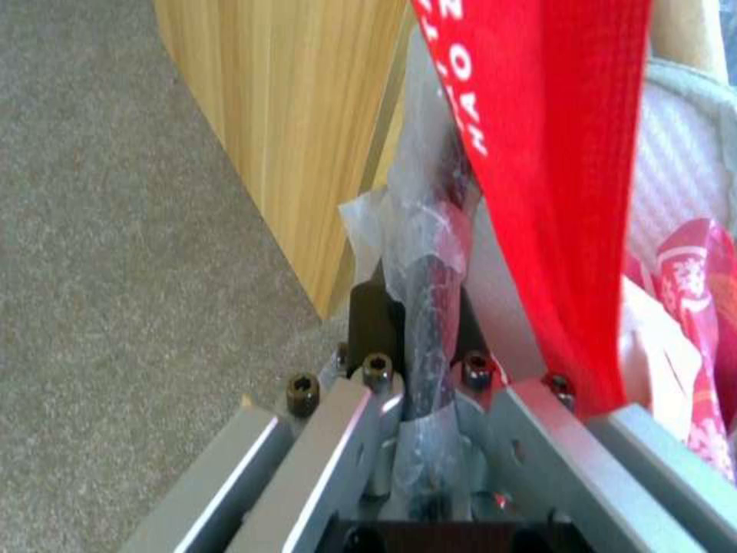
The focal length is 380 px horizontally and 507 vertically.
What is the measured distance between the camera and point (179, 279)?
38.5 cm

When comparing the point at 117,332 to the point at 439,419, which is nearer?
the point at 439,419

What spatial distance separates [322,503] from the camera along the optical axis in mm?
67

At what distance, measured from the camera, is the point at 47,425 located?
306mm

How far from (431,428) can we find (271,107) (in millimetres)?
288

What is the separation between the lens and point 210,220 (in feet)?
1.384

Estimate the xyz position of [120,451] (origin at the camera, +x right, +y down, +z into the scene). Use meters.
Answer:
(-0.208, 0.108, 0.312)

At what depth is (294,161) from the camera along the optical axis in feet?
1.081

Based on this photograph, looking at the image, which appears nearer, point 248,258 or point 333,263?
point 333,263

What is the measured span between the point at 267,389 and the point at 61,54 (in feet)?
1.394

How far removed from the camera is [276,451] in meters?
0.081

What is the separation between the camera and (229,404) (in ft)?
1.144

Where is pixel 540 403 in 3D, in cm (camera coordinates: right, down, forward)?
(3.9, 2.1, 8.4)

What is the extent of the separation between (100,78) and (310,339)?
37.0 cm

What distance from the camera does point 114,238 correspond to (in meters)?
0.385

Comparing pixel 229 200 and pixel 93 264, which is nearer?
pixel 93 264

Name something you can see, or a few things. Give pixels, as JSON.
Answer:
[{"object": "red wrapper", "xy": [553, 193]}]

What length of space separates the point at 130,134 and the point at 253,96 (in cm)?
20.1
